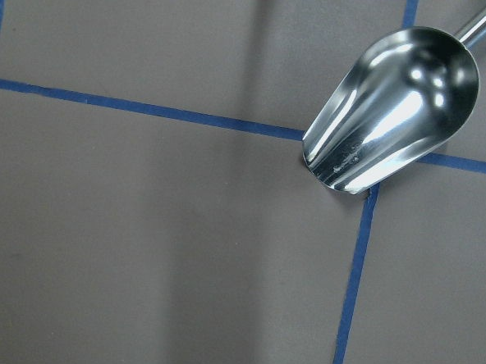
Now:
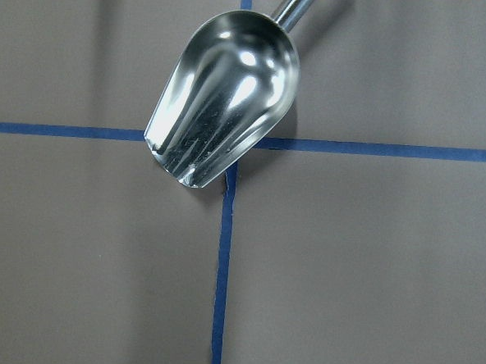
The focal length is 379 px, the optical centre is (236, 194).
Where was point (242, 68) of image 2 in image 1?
[409, 84]
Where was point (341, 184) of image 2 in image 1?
[484, 204]
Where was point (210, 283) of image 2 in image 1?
[342, 282]
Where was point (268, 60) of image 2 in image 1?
[436, 78]
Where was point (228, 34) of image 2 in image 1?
[402, 49]
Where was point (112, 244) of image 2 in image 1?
[249, 234]
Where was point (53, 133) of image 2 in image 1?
[201, 120]
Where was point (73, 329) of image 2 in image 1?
[203, 308]
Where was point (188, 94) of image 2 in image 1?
[351, 101]
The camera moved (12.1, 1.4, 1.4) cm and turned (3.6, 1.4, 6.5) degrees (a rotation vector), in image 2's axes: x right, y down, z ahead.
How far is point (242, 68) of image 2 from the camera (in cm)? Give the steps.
Same point in image 1: (409, 84)
Lens distortion: small
Corrected for the turn = (409, 84) rotated by (-3.6, -1.4, -6.5) degrees = (383, 93)
Disparity in x = 383 - 242 = 141 px
Pixels from centre = 383 - 236 = 147 px
Depth = (focal length * move right - pixels from centre * move ahead) / disparity = (379 * 12.1 - 147 * 1.4) / 141 = (4585.9 - 205.8) / 141 = 4380.1 / 141 = 31.1 cm
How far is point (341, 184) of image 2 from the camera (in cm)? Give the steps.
Same point in image 1: (484, 204)
Lens distortion: small
Corrected for the turn = (484, 204) rotated by (-3.6, -1.4, -6.5) degrees = (472, 200)
Disparity in x = 472 - 341 = 131 px
Pixels from centre = 472 - 236 = 236 px
Depth = (focal length * move right - pixels from centre * move ahead) / disparity = (379 * 12.1 - 236 * 1.4) / 131 = (4585.9 - 330.4) / 131 = 4255.5 / 131 = 32.5 cm
